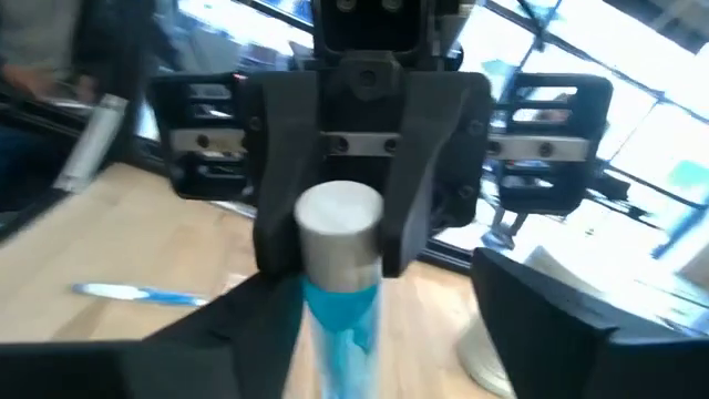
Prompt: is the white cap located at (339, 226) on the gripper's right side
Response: no

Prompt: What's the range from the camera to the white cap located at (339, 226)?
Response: Estimated at 8.1 centimeters.

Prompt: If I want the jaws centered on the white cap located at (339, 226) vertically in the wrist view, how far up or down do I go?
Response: That's 2.1 centimeters up, gripper frame.

